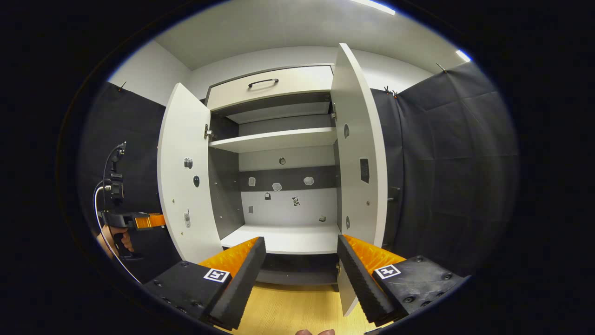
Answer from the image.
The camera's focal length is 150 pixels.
the spot at <194, 107> range from camera - 356 millimetres
range the spot at <241, 89> to the spot at <197, 164> - 329 millimetres
range to the spot at <197, 164> - 394 millimetres
the spot at <188, 174>–the spot at <194, 107> distance - 247 millimetres
distance camera to the spot at <241, 89> - 427 millimetres
nearer item, the spot at <257, 206> vs the spot at <188, 174> - the spot at <188, 174>
the spot at <316, 250> z distance from camera - 411 millimetres
the spot at <320, 112> camera range - 616 millimetres
